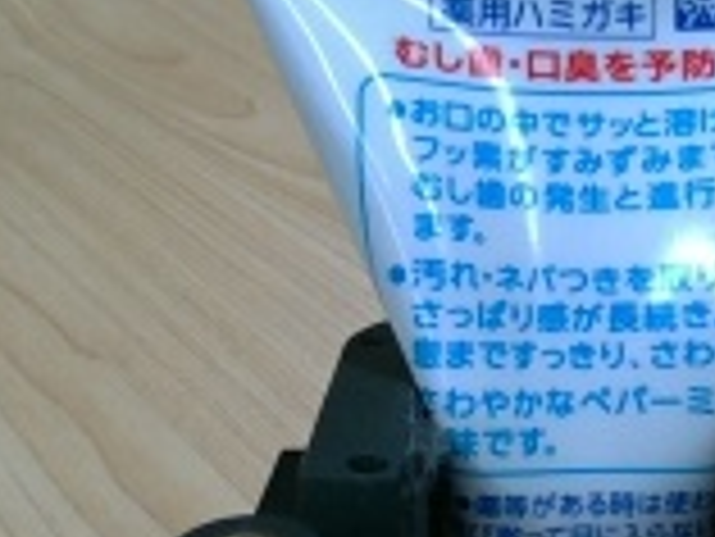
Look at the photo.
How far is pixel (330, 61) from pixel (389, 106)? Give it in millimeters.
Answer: My estimate is 6 millimeters.
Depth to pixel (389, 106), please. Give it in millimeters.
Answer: I'd estimate 84 millimeters.
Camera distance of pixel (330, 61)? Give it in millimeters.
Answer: About 85 millimeters.
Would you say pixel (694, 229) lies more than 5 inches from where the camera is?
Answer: Nope.
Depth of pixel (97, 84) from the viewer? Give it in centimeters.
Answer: Maybe 36.4 centimeters.
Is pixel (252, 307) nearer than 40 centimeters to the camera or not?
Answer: Yep.
